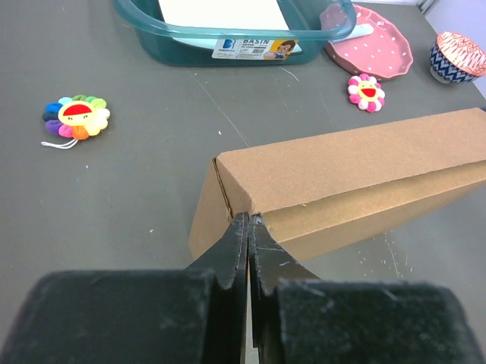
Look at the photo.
Prompt: I wonder which is closer to the gripper fingertips, the cardboard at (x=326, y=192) or the flower toy at (x=365, y=91).
Response: The cardboard.

